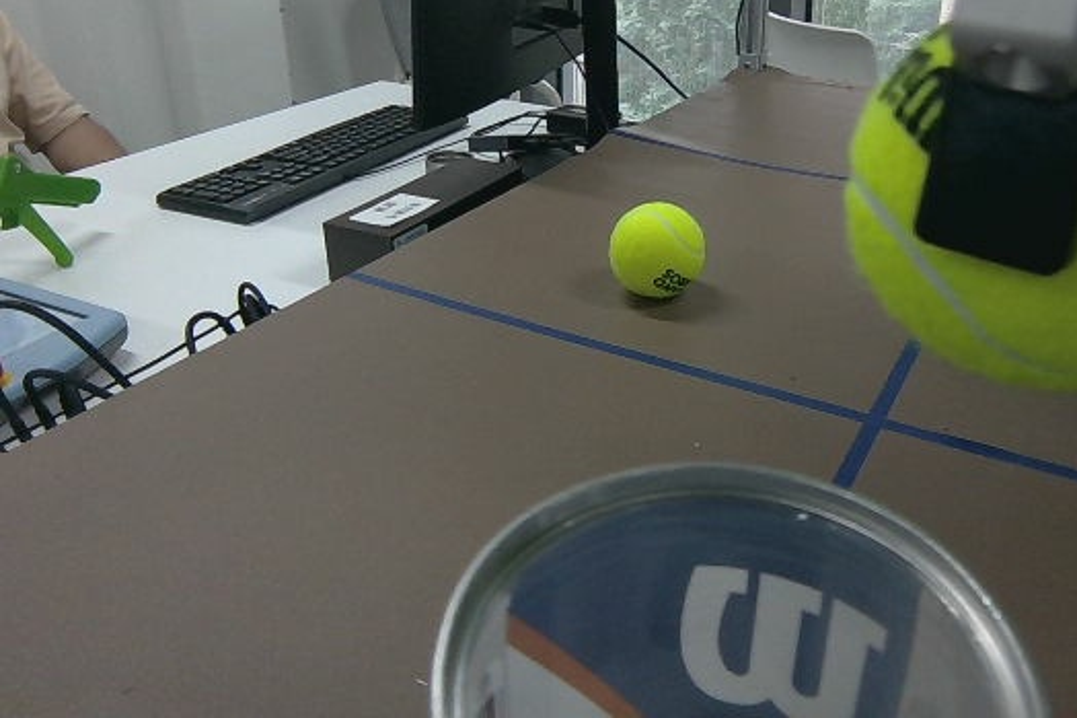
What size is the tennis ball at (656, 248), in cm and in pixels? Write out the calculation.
Physical size: about 6.7 cm
Opposite edges: (656, 202), (656, 297)
Apparent size = 297 - 202 = 95 px
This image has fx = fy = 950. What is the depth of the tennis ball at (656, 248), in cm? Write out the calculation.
Distance = focal length * physical size / apparent size = 950 * 6.7 / 95 = 67.0 cm
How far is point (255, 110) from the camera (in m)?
2.27
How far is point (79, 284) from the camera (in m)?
0.92
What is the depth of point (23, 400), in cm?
69.8
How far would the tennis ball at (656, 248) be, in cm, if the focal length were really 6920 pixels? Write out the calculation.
Distance = focal length * physical size / apparent size = 6920 * 6.7 / 95 = 488.0 cm
